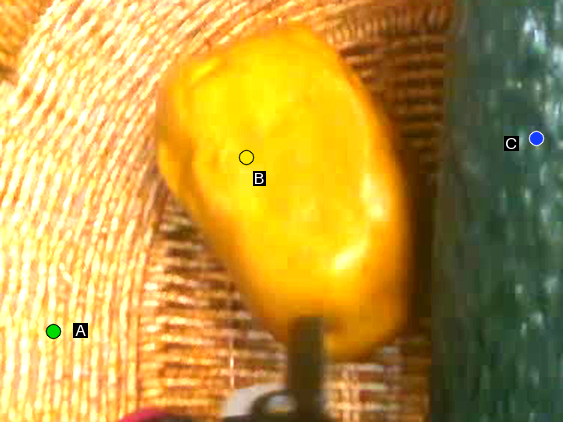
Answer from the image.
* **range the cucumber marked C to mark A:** 13.9cm
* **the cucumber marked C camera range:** 18.0cm
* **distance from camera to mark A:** 24.7cm
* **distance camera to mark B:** 21.7cm
